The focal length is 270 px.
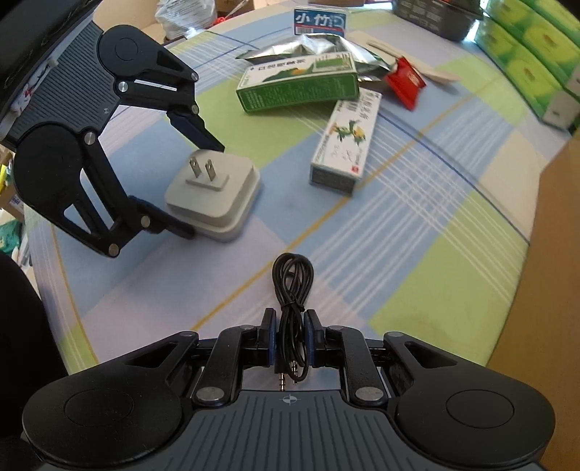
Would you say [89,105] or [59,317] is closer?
[89,105]

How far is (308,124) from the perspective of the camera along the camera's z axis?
243 millimetres

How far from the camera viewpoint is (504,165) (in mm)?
222

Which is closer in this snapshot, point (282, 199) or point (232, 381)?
point (232, 381)

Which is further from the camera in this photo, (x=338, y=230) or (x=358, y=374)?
(x=338, y=230)

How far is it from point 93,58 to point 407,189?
0.824 feet

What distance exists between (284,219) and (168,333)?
119mm

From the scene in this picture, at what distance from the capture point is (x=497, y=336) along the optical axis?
0.161 metres

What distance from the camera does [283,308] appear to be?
0.149 meters

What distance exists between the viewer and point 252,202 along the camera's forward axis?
0.687 ft

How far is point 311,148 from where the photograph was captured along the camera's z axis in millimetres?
230

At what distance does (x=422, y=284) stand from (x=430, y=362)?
0.122 m

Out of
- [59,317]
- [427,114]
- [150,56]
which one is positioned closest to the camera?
[150,56]

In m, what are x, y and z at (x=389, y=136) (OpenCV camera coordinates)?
(0.098, -0.111, 0.235)

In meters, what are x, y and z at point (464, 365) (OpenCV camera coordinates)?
(0.051, 0.033, 0.061)

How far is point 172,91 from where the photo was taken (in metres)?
0.150

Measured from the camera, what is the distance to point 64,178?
3.92 inches

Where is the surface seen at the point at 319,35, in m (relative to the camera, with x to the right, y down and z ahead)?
(0.035, -0.246, 0.238)

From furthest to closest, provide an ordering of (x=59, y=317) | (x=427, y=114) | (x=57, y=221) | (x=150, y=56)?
(x=427, y=114) > (x=59, y=317) > (x=150, y=56) > (x=57, y=221)

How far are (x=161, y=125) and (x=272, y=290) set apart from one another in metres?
0.220

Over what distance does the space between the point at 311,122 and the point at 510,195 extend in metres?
0.221

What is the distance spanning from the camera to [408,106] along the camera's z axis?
0.806 ft

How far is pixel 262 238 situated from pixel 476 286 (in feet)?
0.571
